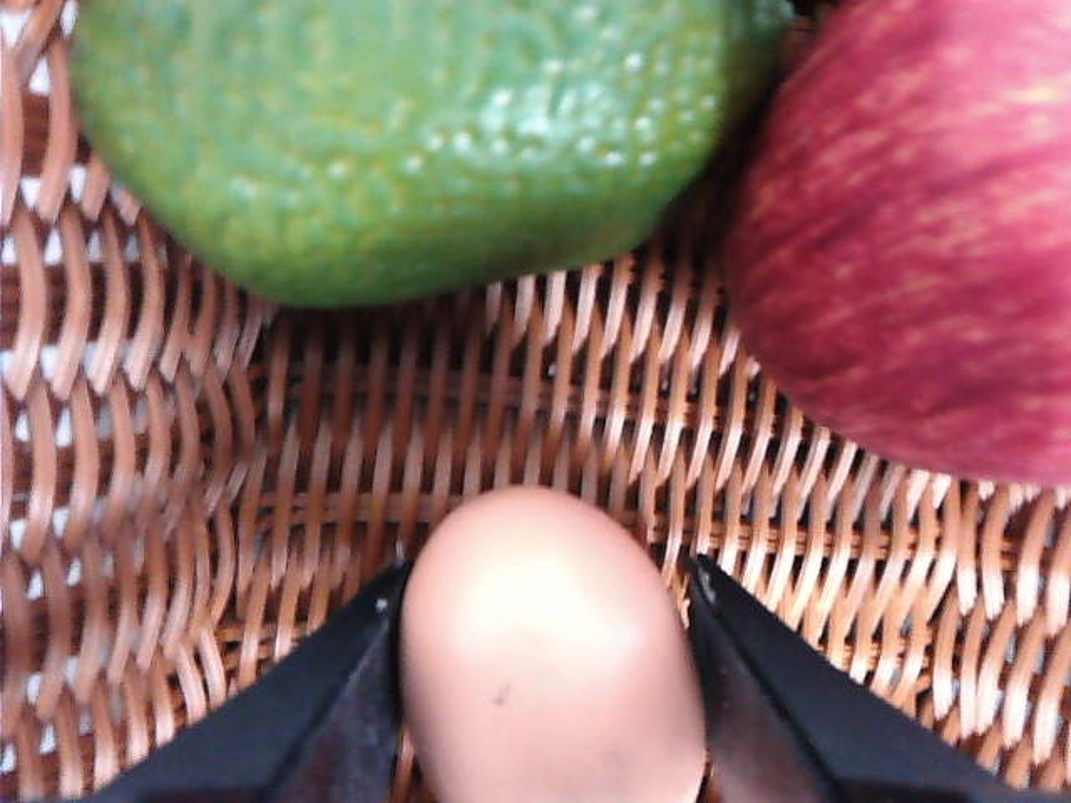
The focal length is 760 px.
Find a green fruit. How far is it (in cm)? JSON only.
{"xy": [404, 136], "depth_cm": 7.5}
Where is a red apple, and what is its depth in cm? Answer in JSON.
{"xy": [912, 235], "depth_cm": 7.2}
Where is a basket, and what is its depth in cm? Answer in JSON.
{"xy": [504, 404], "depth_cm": 13.1}
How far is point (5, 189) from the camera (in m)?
0.085
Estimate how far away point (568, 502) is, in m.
0.109
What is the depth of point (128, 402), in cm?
10.5
